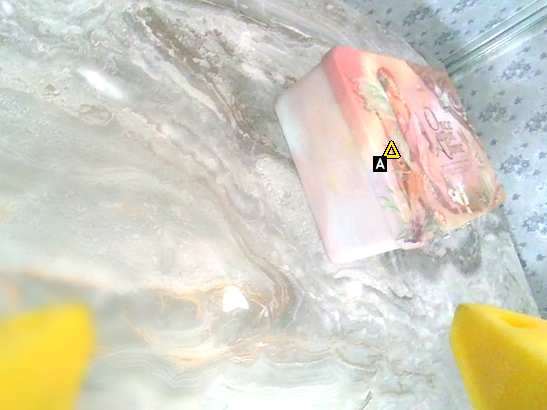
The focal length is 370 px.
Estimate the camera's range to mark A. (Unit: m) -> 0.30 m.
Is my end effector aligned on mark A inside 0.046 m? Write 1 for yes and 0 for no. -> 0
